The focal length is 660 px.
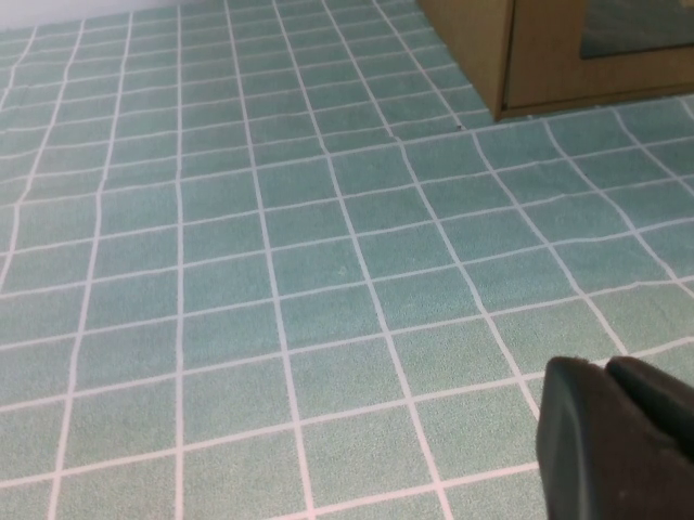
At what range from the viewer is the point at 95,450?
21.7cm

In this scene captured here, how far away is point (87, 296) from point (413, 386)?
5.81 inches

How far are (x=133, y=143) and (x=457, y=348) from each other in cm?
25.3

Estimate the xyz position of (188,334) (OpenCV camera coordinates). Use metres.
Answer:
(-0.063, 0.026, 0.257)

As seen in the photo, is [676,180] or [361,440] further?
[676,180]

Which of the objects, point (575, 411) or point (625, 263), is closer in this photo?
point (575, 411)

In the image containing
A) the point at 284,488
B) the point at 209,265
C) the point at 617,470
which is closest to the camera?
the point at 617,470

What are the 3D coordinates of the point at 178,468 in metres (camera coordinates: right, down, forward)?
(-0.054, 0.063, 0.208)

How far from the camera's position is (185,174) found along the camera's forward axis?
14.15 inches

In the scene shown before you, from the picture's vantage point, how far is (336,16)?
54.4 cm

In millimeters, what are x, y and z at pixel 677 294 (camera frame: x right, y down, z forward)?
(124, 10, 253)

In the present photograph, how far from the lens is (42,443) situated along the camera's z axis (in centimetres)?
22.1

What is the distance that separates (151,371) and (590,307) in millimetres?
165

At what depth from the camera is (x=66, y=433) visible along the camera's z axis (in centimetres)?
22.4

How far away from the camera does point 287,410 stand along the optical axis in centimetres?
22.2

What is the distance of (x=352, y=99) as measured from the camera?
0.42m

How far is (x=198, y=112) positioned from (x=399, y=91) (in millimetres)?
129

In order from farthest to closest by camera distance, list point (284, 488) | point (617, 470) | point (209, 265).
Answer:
point (209, 265), point (284, 488), point (617, 470)

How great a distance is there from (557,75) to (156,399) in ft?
0.91

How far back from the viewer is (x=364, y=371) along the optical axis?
0.23m

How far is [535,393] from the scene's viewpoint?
0.22m
